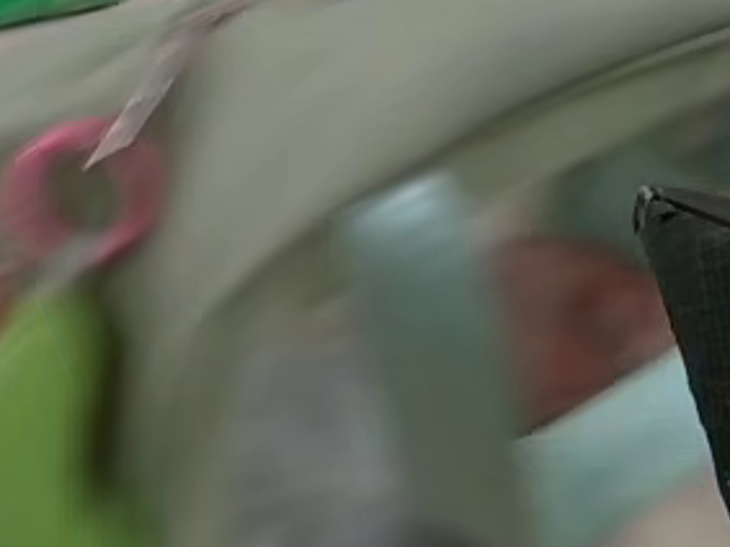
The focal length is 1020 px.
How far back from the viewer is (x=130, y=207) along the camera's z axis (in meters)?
0.150

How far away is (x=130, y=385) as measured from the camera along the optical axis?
14.3cm

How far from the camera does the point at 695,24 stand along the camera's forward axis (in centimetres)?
19.6

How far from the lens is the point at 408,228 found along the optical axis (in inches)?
5.54

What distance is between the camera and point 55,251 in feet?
0.486

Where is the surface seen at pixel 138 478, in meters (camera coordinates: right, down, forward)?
(-0.032, 0.029, 0.145)

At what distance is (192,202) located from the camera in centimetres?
14.5

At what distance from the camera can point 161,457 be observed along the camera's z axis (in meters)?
0.142

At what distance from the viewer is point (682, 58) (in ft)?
0.636

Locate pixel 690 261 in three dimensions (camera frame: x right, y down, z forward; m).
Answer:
(0.030, -0.001, 0.102)

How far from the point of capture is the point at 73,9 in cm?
53.4
